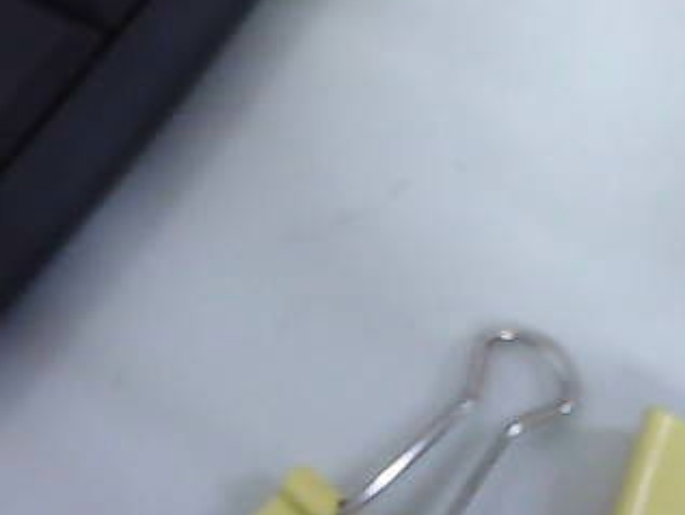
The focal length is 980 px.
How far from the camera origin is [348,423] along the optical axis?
0.128 m

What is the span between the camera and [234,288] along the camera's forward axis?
13.8cm

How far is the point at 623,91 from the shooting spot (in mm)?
142

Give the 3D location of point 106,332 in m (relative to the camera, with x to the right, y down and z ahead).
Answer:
(-0.032, 0.010, 0.138)

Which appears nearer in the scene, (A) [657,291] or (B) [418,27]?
(A) [657,291]

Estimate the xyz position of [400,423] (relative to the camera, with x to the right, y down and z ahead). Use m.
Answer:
(0.008, 0.021, 0.127)

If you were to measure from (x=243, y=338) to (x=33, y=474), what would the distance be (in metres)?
0.031

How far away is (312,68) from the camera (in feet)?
0.495

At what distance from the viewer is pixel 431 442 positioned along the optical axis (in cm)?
12.6

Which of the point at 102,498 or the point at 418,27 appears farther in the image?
the point at 418,27

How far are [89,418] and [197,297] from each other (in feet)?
0.069

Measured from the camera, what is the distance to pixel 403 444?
0.414 ft

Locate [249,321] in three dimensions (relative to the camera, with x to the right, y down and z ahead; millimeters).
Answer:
(-13, 9, 136)

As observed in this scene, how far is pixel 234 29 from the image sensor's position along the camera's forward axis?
0.148 meters

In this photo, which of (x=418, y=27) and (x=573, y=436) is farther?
(x=418, y=27)

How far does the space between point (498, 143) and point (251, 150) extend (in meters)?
0.037

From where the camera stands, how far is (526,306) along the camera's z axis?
131mm

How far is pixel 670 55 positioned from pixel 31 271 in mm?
96

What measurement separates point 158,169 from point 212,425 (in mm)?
40

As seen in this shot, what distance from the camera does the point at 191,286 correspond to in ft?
0.456
